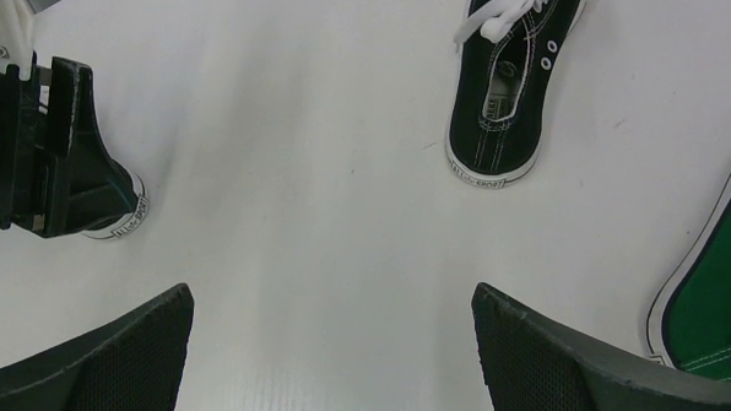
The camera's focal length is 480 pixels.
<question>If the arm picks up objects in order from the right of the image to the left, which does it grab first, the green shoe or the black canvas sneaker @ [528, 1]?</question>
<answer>the green shoe</answer>
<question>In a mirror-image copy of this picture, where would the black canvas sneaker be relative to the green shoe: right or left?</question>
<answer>right</answer>
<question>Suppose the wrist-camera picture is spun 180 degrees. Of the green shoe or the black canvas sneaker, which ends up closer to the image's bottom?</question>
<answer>the black canvas sneaker</answer>
